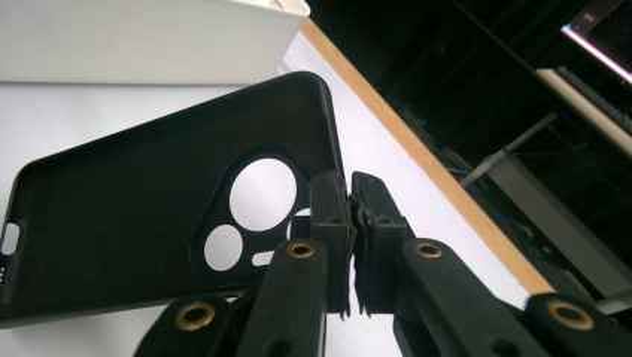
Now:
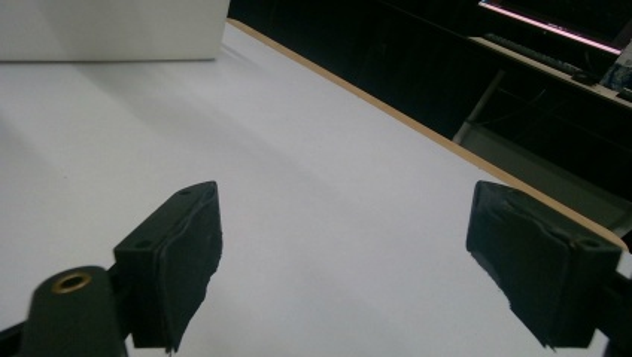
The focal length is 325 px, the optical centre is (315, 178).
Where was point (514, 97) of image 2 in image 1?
[561, 138]
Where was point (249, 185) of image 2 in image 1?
hidden
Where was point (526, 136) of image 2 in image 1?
[558, 180]
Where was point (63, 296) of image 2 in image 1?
on the gripper
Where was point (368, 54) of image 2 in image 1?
[424, 51]
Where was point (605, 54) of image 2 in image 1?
out of view
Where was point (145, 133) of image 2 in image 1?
hidden
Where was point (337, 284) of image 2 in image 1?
out of view
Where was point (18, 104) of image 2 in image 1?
[24, 160]
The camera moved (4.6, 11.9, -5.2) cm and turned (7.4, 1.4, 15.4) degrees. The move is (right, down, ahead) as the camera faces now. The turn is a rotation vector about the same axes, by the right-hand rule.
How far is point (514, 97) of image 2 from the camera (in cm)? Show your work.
Match in image 1: (561, 138)
Lens distortion: small
With the camera's turn undone = (561, 138) rotated by (-7.4, -1.4, -15.4) degrees = (531, 120)
Disparity in y = 120 − 97 = 23 px
Pixels from centre = 120 − 178 = -58 px
Depth = (focal length × move down − pixels from centre × move ahead) ÷ disparity = (325 × 11.9 − (-58) × (-5.2)) ÷ 23 = (3867.5 − 301.6) ÷ 23 = 3565.9 ÷ 23 = 155.0 cm
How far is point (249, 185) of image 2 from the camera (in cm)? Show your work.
Match in image 1: hidden, so can't triangulate
Depth by eye ≈ 25.3 cm
